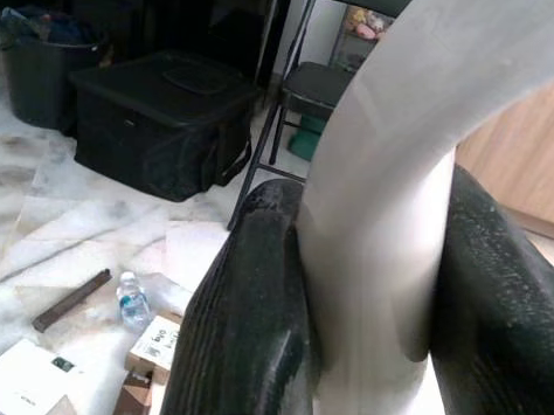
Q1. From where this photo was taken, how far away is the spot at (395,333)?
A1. 2.6 in

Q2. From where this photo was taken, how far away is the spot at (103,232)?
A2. 43.2 in

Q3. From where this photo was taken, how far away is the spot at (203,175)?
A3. 50.1 in

